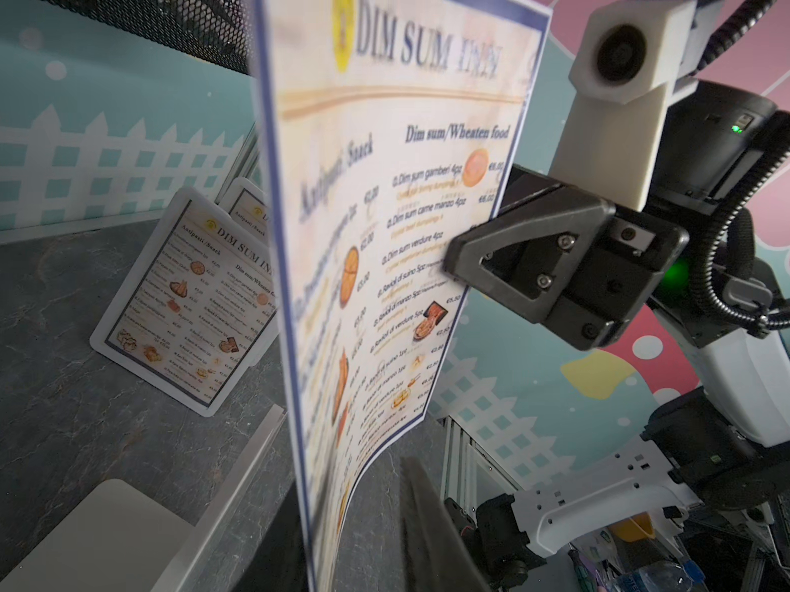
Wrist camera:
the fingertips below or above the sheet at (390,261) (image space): Below.
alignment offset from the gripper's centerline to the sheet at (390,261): Right: 1.3 cm, up: 4.3 cm.
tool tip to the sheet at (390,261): 6.7 cm.
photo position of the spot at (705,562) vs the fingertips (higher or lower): Lower.
